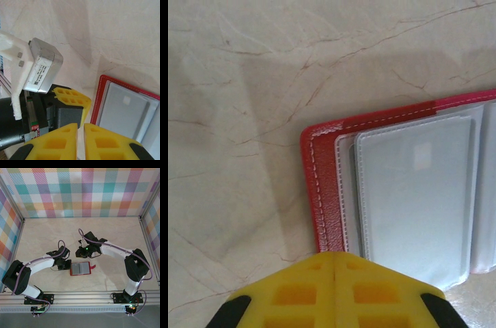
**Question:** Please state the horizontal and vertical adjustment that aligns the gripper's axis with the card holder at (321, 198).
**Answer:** 5 millimetres to the left; 17 millimetres up

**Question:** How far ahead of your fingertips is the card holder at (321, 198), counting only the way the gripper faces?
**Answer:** Approximately 17 millimetres

